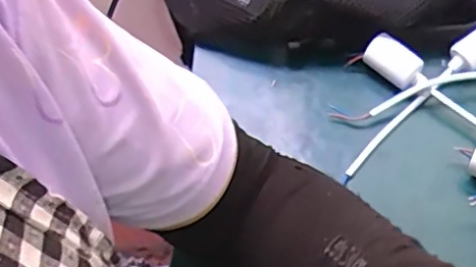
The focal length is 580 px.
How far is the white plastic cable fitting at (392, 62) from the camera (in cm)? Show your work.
Endpoints: (370, 42), (421, 79)
True span: about 5.3 cm
Span in the image = sqrt((421 - 370)^2 + (79 - 42)^2) = 63 px
Depth = focal length * true span / span in the image = 580 * 5.3 / 63 = 48.8 cm
